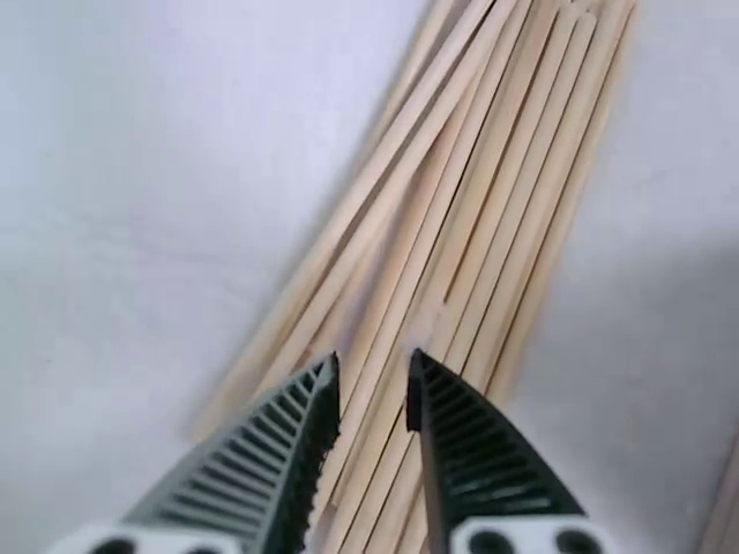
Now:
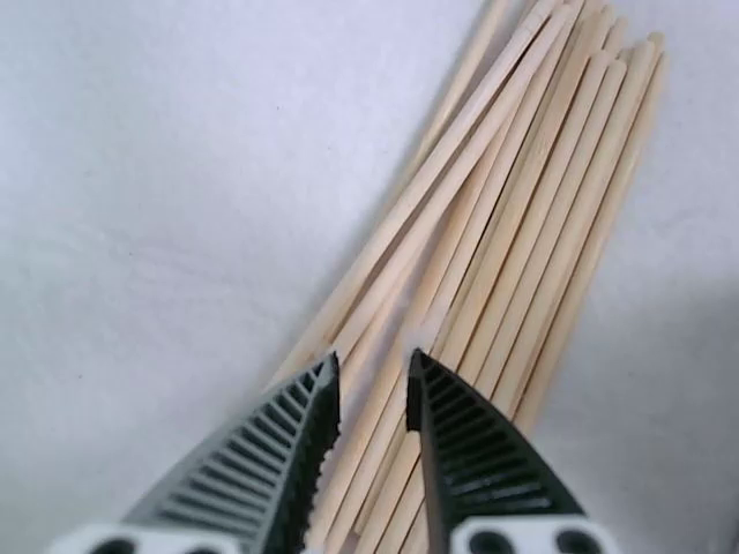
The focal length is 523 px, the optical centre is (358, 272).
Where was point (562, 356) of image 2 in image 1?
[537, 319]
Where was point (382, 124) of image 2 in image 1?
[347, 89]
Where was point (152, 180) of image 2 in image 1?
[115, 156]
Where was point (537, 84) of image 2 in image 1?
[505, 41]
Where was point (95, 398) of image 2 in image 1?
[69, 377]
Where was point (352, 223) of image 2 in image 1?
[320, 192]
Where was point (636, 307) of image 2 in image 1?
[612, 267]
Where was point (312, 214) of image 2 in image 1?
[278, 184]
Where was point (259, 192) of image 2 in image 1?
[223, 163]
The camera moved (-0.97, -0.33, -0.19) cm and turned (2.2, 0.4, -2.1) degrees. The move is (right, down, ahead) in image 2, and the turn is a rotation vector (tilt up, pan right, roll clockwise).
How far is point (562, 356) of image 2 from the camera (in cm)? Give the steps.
Same point in image 1: (537, 319)
Lens distortion: small
Corrected for the turn = (537, 319) rotated by (-2.2, -0.4, 2.1) degrees = (532, 346)
Disparity in x = 532 - 562 = -30 px
Pixels from centre = 532 - 358 = 174 px
Depth = (focal length * move right - pixels from centre * move ahead) / disparity = (523 * (-0.97) - 174 * (-0.19)) / (-30) = (-507.31 - (-33.06)) / (-30) = -474.25 / (-30) = 15.8 cm
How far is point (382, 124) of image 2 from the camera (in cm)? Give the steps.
Same point in image 1: (347, 89)
Lens distortion: small
Corrected for the turn = (347, 89) rotated by (-2.2, -0.4, 2.1) degrees = (350, 111)
Disparity in x = 350 - 382 = -32 px
Pixels from centre = 350 - 358 = -8 px
Depth = (focal length * move right - pixels from centre * move ahead) / disparity = (523 * (-0.97) - (-8) * (-0.19)) / (-32) = (-507.31 - 1.52) / (-32) = -508.83 / (-32) = 15.9 cm
